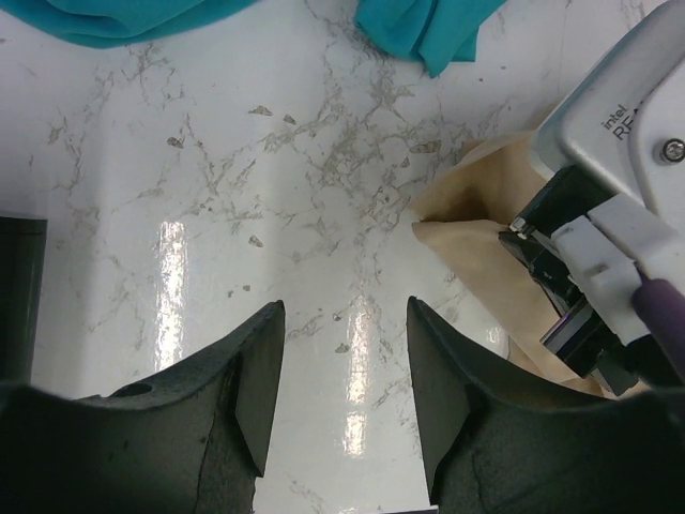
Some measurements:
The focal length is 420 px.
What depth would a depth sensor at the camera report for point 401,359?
About 33.5 cm.
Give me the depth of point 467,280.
31.4 cm from the camera.
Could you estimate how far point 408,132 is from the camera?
Maybe 31.9 cm.
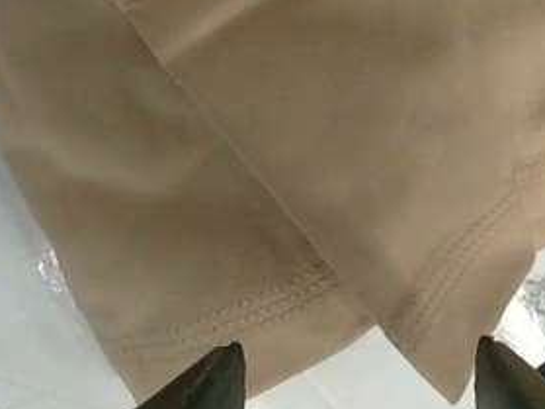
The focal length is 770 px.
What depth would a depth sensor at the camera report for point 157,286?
About 16.8 cm.
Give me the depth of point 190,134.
15.8 cm from the camera.
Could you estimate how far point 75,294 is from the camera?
Maybe 17.6 cm.
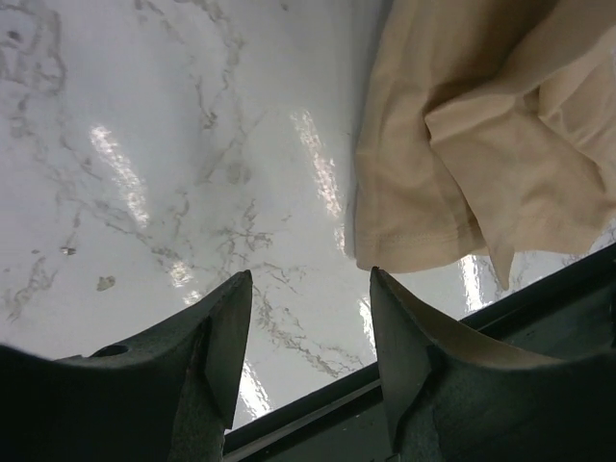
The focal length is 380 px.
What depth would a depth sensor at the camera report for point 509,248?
About 23.0 cm.
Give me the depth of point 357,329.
26.4 cm from the camera.
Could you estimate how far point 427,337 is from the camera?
Maybe 8.4 cm.
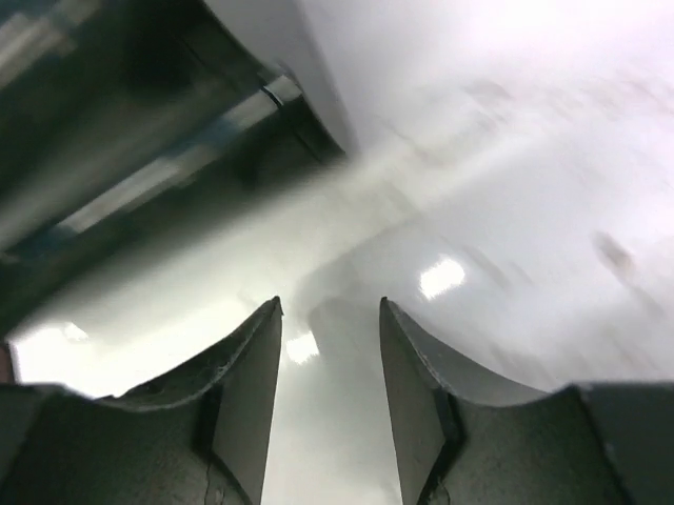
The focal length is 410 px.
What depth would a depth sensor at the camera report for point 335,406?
About 15.7 cm.
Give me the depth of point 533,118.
14.7 cm from the camera.
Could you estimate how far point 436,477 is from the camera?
Maybe 7.4 cm.
